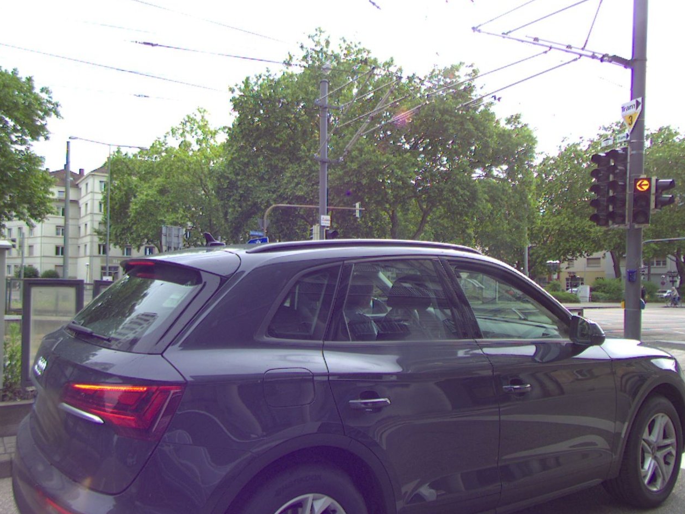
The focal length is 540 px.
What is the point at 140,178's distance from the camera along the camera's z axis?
60.5 metres

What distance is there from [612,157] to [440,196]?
34782mm

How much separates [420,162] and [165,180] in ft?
102

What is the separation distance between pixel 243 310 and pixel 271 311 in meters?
0.27

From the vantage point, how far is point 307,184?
140ft

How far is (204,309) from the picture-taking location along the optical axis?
213 centimetres

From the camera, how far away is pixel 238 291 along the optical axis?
219cm

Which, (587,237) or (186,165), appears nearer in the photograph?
(186,165)

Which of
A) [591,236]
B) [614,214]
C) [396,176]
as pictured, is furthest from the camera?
[591,236]

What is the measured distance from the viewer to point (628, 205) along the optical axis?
34.3 ft

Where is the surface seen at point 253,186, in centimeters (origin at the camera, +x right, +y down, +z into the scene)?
(-752, -572, 4486)

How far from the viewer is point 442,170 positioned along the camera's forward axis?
125ft

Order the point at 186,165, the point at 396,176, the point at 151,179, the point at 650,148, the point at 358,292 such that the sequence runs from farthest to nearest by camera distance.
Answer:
the point at 650,148 > the point at 186,165 > the point at 151,179 > the point at 396,176 > the point at 358,292

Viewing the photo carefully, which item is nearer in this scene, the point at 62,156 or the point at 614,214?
the point at 614,214

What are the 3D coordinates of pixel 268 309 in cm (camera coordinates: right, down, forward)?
(-31, 21, 224)

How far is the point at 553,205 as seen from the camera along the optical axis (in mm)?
79548

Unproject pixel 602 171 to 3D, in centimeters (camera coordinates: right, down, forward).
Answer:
(482, -153, 1090)

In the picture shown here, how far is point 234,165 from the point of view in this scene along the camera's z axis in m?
44.7

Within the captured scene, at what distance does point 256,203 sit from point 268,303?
166 ft

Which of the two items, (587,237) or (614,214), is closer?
(614,214)

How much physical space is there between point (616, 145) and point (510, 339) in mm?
8854

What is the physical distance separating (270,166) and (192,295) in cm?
4545

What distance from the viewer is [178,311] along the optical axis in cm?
206
